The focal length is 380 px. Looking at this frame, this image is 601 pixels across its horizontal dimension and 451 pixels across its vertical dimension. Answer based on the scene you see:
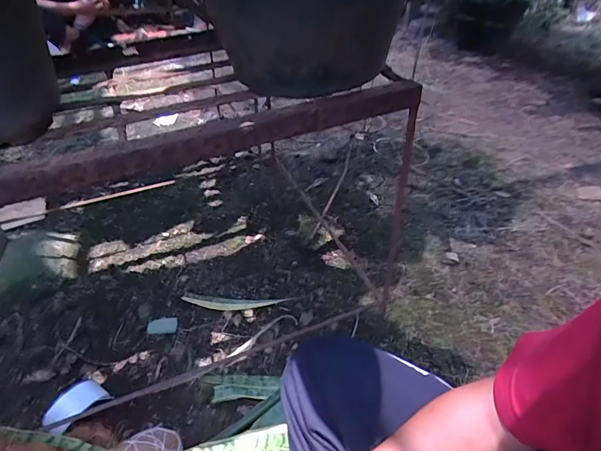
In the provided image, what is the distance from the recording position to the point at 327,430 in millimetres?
438

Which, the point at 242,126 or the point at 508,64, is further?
the point at 508,64

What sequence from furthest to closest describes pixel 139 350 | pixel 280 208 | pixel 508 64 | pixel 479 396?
pixel 508 64 > pixel 280 208 > pixel 139 350 > pixel 479 396

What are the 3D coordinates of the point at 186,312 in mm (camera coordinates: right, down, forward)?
(-232, 176, 777)

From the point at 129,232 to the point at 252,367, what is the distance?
53.0cm

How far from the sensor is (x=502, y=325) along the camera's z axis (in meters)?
0.761

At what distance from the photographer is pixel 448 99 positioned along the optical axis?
1.676 metres

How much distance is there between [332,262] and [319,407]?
46.7 centimetres

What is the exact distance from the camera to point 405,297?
813mm

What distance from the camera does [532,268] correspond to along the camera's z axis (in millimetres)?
879

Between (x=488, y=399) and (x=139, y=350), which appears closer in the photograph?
(x=488, y=399)

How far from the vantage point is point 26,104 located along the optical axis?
12.09 inches

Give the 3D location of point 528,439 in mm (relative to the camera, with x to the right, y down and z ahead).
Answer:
(195, 183, 328)

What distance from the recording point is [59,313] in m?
0.774

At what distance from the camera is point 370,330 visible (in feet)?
2.459

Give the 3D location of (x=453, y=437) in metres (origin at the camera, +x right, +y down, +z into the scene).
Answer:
(0.142, 0.198, 0.358)

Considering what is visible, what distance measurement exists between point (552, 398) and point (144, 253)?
83.8cm

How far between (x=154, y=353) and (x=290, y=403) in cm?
34.0

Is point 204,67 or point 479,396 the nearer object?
point 479,396

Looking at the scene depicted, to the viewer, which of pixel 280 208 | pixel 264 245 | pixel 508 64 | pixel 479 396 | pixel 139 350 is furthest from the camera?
pixel 508 64

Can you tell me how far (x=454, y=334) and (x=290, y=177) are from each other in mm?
590

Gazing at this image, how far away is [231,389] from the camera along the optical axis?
644 mm

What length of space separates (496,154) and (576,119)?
517 millimetres
